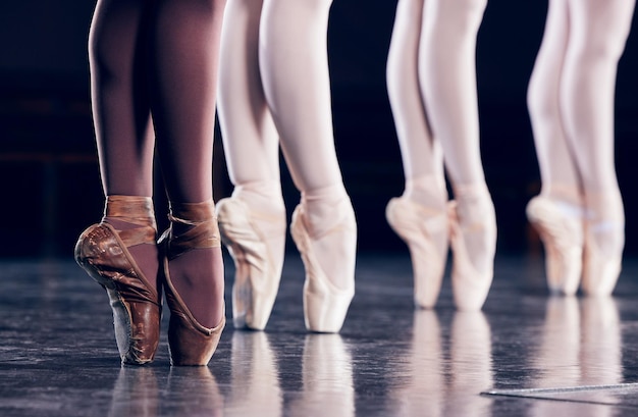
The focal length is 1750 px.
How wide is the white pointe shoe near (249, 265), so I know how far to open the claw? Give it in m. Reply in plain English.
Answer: Around 0.07 m, I'd say.
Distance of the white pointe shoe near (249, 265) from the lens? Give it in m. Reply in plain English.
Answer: It's roughly 2.74 m from the lens.
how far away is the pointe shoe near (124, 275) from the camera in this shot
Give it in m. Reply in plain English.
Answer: Its depth is about 2.16 m.
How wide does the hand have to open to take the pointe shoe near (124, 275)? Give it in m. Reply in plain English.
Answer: Close to 0.08 m.
